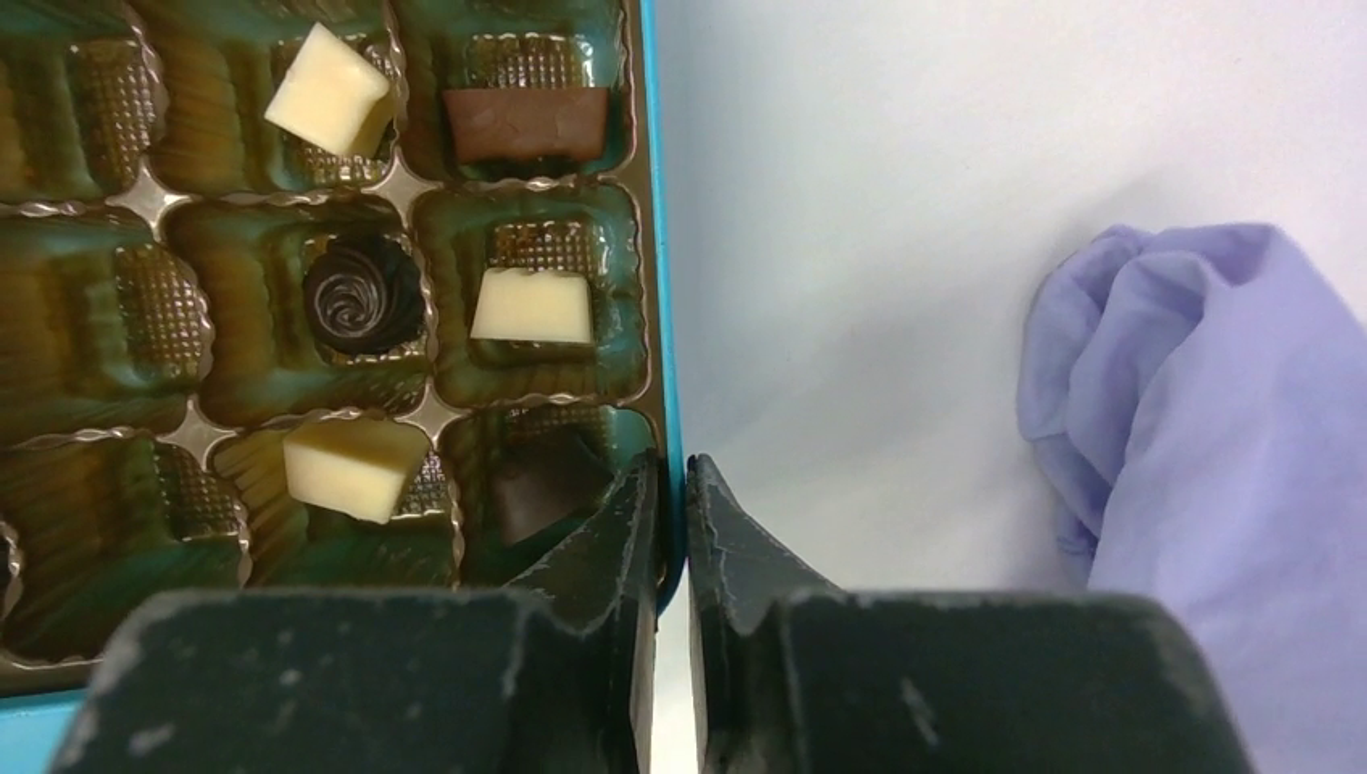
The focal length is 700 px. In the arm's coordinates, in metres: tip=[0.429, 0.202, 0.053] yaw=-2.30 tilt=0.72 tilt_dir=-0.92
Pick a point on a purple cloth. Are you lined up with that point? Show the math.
Purple cloth: pixel (1193, 395)
Where the gripper would land, going straight down: (648, 422)
Offset right in the picture ≈ 0.099 m
Offset up in the picture ≈ 0.016 m
Picture right, in the arm's axes = (cos(yaw), sin(yaw)) = (cos(-2.30), sin(-2.30)) = (-0.666, -0.746)
Picture up, in the arm's axes = (-sin(yaw), cos(yaw)) = (0.746, -0.666)
Move = offset right × picture right + offset up × picture up = 0.099 × (-0.666, -0.746) + 0.016 × (0.746, -0.666) = (-0.054, -0.085) m
New position = tip + move = (0.429, 0.202) + (-0.054, -0.085) = (0.375, 0.117) m
Distance to move = √((-0.054)² + (-0.085)²) = 0.101 m
Lined up (within 0.02 m)? 0.101 ≥ 0.02, so no
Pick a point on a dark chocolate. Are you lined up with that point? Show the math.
Dark chocolate: pixel (553, 476)
Where the gripper would land, going straight down: (648, 422)
Offset right in the picture ≈ -0.026 m
Offset up in the picture ≈ -0.004 m
Picture right, in the arm's axes = (cos(yaw), sin(yaw)) = (cos(-2.30), sin(-2.30)) = (-0.666, -0.746)
Picture up, in the arm's axes = (-sin(yaw), cos(yaw)) = (0.746, -0.666)
Move = offset right × picture right + offset up × picture up = -0.026 × (-0.666, -0.746) + (-0.004) × (0.746, -0.666) = (0.014, 0.022) m
New position = tip + move = (0.429, 0.202) + (0.014, 0.022) = (0.443, 0.224) m
Distance to move = √(0.014² + 0.022²) = 0.026 m
Lined up (within 0.02 m)? 0.026 ≥ 0.02, so no
